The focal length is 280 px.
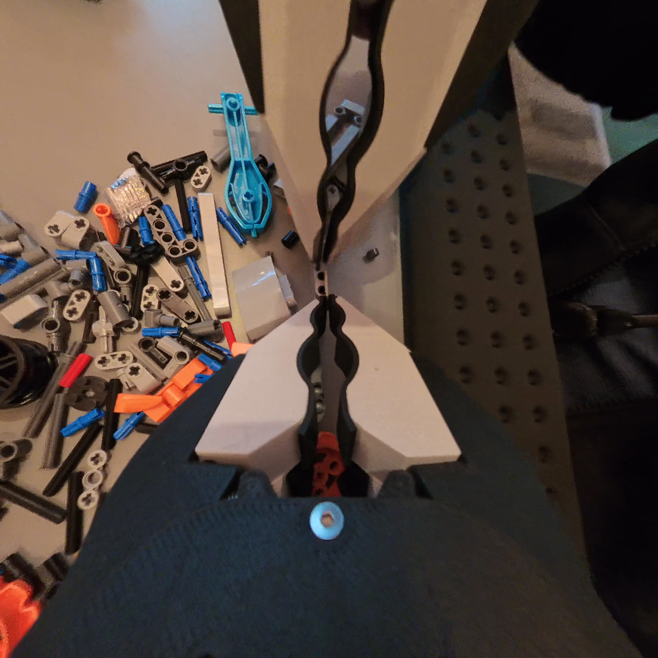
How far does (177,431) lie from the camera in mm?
69

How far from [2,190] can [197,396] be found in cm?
16.1

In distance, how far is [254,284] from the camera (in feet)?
0.47

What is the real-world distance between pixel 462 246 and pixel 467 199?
0.118ft

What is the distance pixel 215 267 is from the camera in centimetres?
14.6

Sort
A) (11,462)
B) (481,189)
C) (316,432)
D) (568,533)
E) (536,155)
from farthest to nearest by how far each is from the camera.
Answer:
(536,155) → (481,189) → (568,533) → (11,462) → (316,432)

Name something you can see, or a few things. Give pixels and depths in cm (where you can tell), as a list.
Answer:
- long light grey beam [213, 256]: 14.7 cm
- small black bush [290, 239]
- dark studded panel [491, 284]: 17.3 cm
- grey curved panel [262, 295]: 14.2 cm

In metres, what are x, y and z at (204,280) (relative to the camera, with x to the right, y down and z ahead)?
(-0.066, -0.025, 0.146)

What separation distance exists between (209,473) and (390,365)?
58mm

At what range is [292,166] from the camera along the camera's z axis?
0.335 feet

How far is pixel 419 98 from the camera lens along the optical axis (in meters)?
0.09

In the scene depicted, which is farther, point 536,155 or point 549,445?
point 536,155

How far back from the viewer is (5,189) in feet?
0.45

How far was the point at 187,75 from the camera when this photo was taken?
172mm

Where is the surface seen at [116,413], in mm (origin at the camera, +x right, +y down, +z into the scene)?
(-98, 39, 127)

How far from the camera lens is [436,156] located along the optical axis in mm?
184

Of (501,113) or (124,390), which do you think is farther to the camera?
(501,113)
